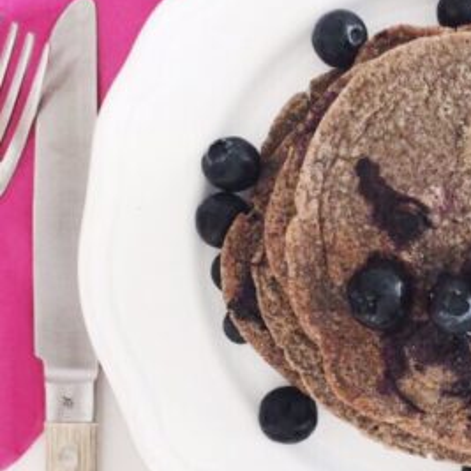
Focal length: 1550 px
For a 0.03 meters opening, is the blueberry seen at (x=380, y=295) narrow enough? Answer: yes
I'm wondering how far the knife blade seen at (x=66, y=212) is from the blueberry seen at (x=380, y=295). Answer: 0.099 meters
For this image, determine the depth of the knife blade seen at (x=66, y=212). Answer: 0.413 meters
